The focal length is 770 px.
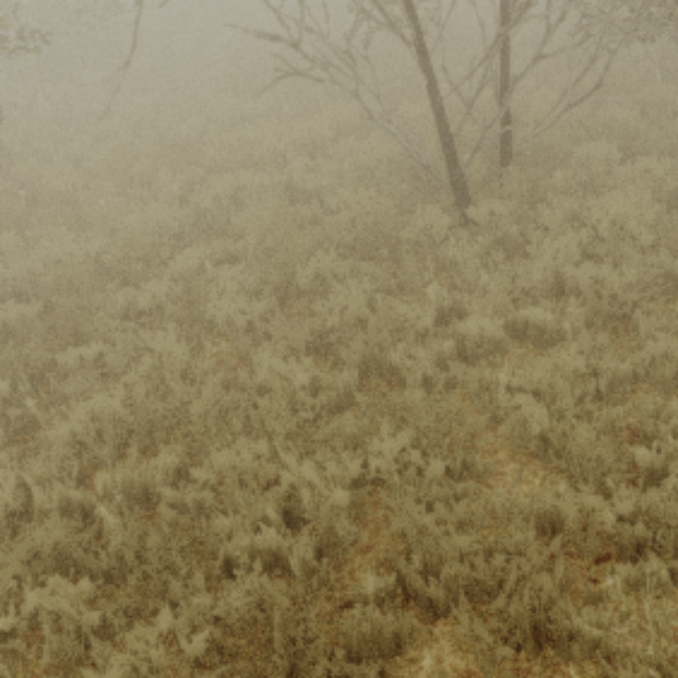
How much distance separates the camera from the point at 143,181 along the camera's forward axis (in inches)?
405

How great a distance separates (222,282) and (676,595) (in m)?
4.41

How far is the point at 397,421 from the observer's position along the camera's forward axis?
5189mm

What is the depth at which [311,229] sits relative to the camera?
7.97 metres

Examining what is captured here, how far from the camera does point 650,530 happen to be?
4.43 meters

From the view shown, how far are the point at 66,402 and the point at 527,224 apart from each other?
463 cm

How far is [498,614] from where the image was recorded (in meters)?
4.36

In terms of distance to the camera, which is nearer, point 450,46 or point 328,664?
point 328,664

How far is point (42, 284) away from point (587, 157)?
243 inches

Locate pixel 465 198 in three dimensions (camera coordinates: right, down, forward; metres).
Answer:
(1.34, -1.53, 8.13)

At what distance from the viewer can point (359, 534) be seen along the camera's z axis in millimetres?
4572

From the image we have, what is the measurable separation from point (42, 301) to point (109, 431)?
7.86ft

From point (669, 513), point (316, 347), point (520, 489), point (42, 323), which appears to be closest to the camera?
point (669, 513)

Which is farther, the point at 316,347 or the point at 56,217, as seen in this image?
the point at 56,217

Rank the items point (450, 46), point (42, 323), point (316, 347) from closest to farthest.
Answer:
point (316, 347) < point (42, 323) < point (450, 46)

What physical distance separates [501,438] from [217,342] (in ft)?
9.57

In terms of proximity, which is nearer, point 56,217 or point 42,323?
point 42,323

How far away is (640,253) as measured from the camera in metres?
6.56

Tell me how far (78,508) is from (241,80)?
959 cm

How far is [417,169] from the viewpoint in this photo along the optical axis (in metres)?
8.73

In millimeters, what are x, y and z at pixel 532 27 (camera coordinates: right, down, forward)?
(3526, -5699, 13456)

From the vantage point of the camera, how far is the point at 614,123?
8556mm

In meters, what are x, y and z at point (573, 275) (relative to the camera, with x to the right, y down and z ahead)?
(1.95, -0.56, 6.45)
